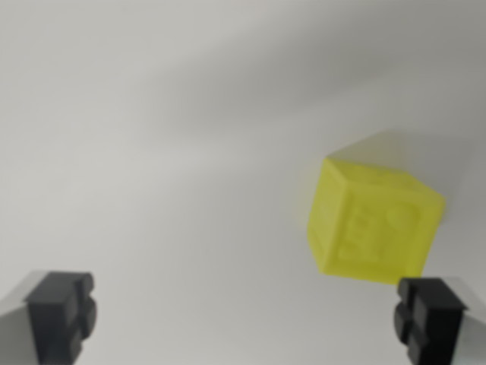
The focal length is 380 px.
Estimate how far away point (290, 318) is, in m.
0.28
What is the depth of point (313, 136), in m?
0.24
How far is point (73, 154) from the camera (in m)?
0.25
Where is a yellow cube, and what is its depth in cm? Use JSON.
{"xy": [375, 218], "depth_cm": 20.4}
